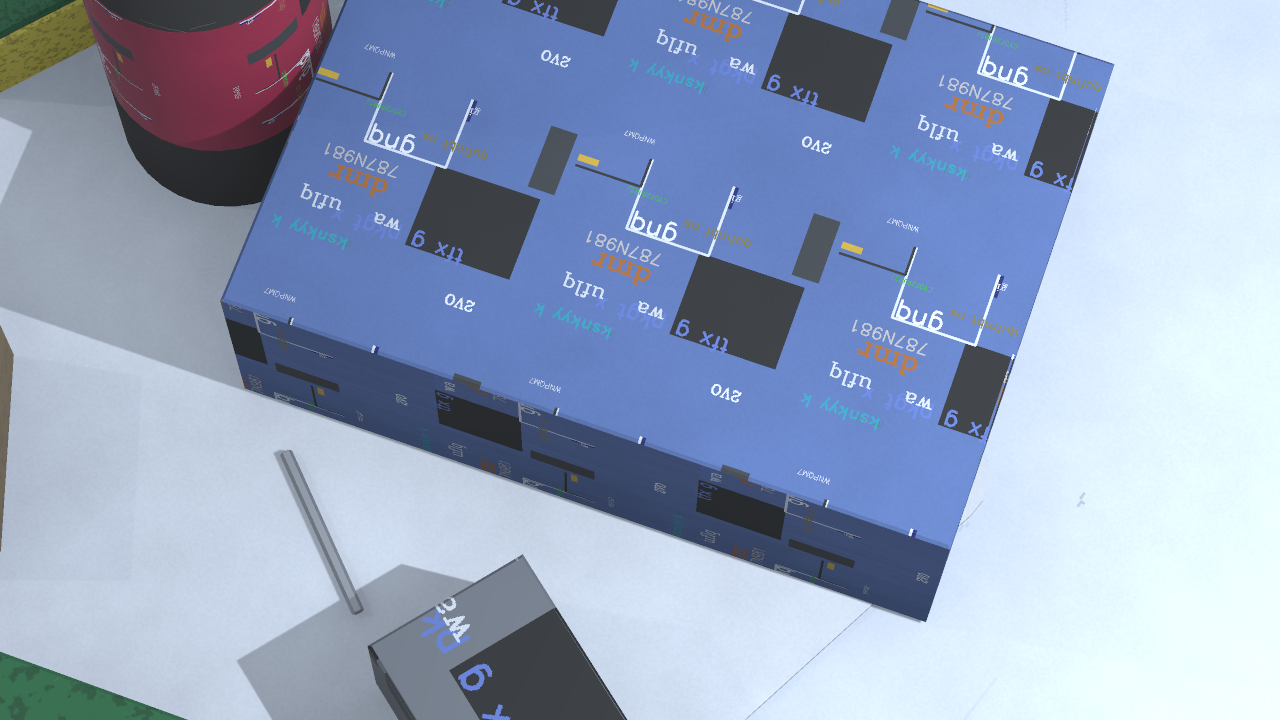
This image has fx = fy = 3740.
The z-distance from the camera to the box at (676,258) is 92.3 cm.
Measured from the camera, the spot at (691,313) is 91.9 cm away.
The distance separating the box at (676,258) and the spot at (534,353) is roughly 4.3 cm.
